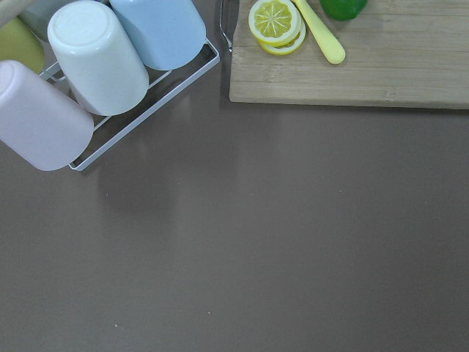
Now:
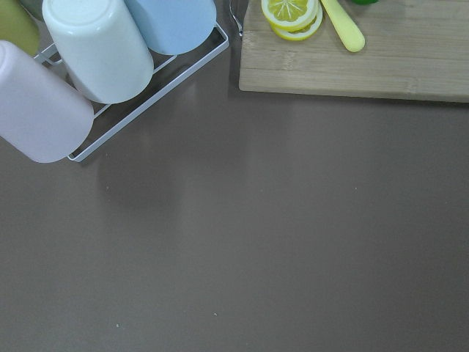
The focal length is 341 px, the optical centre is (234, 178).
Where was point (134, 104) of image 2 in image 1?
[132, 116]
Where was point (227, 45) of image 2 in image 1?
[218, 60]
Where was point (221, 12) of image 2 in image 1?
[212, 30]
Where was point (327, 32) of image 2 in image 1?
[310, 46]
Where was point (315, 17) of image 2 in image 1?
[299, 33]
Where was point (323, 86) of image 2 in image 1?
[307, 96]
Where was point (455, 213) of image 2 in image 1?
[435, 213]
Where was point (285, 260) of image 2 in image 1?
[275, 260]
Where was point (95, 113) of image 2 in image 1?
[96, 124]
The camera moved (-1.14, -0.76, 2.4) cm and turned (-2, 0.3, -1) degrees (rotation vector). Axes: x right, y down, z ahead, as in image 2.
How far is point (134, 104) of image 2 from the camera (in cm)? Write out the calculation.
In image 1: (132, 116)
Lens distortion: small
With the camera's turn undone = (132, 116) rotated by (2, -0.3, 1) degrees = (131, 102)
Parallax in x = 131 − 134 = -3 px, too small to triangulate
Estimated depth ≈ 40.0 cm
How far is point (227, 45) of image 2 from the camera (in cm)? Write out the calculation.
In image 1: (218, 60)
Lens distortion: small
With the camera's turn undone = (218, 60) rotated by (2, -0.3, 1) degrees = (218, 46)
Parallax in x = 218 − 227 = -9 px, too small to triangulate
Estimated depth ≈ 40.0 cm
